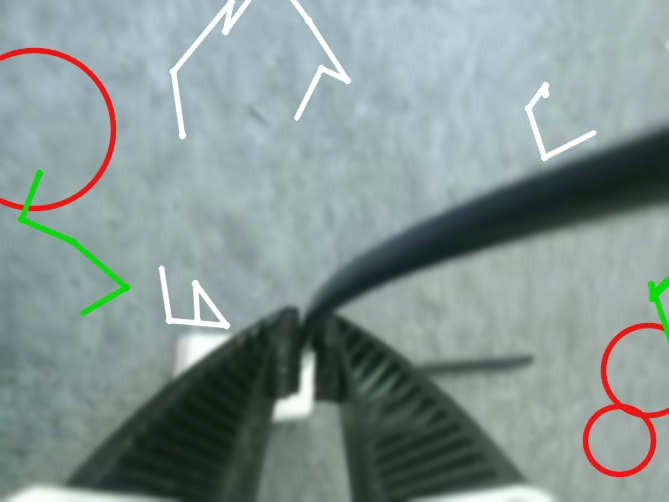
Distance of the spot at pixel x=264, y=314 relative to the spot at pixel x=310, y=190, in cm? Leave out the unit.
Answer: 5.9
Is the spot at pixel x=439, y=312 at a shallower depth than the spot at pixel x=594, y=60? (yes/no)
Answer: Yes.
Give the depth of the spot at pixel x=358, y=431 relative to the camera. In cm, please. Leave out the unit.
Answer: 9.8
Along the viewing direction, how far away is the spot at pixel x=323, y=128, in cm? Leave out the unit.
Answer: 25.8
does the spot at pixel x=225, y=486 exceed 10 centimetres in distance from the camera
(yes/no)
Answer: No.
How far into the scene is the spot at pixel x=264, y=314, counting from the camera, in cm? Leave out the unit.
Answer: 23.1
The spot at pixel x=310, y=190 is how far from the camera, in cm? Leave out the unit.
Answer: 25.0
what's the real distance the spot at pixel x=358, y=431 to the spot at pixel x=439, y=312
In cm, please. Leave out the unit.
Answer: 18.1
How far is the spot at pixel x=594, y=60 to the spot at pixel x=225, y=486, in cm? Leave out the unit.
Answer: 37.2
